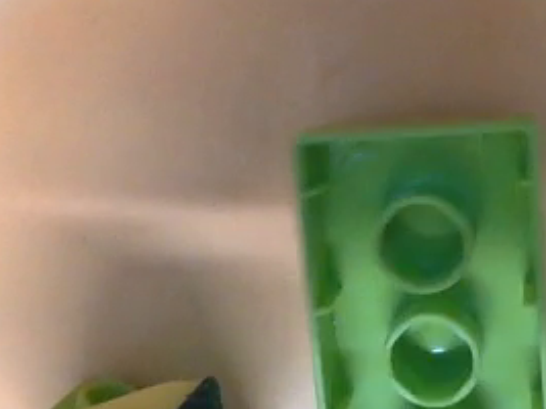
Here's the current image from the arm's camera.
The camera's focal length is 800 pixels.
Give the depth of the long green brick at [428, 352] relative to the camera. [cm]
About 11 cm
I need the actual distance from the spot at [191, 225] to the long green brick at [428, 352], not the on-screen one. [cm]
About 4 cm
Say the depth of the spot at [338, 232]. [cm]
About 11 cm
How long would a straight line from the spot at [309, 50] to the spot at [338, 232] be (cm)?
About 3 cm
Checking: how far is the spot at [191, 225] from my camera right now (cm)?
About 13 cm
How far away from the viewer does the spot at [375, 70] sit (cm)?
About 11 cm
